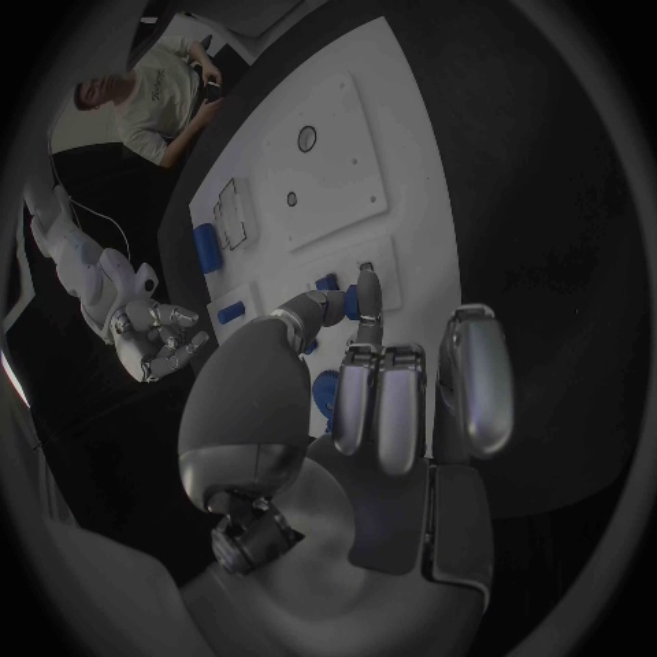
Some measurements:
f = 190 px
How far is the spot at (396, 177) from me, looking through this camera?
A. 75.3 centimetres
B. 12.8 centimetres
C. 41.8 centimetres
D. 23.2 centimetres
-> B.
the depth at the spot at (341, 195)?
A. 14.6 centimetres
B. 30.4 centimetres
-> A.
What's the camera depth reading for the spot at (312, 122)?
A. 13.3 centimetres
B. 21.8 centimetres
C. 35.6 centimetres
-> A.
Depth to the spot at (467, 199), please.
A. 11.1 centimetres
B. 1.6 centimetres
C. 5.8 centimetres
D. 3.0 centimetres
-> A.
the depth at the spot at (407, 263)?
A. 14.8 centimetres
B. 22.3 centimetres
-> A.
I'd like the distance from the camera to the spot at (463, 284).
A. 8.3 centimetres
B. 5.2 centimetres
C. 13.2 centimetres
D. 20.9 centimetres
-> C.
Looking at this photo, what's the depth of the spot at (456, 186)?
A. 11.2 centimetres
B. 6.3 centimetres
C. 35.0 centimetres
D. 19.8 centimetres
-> A.
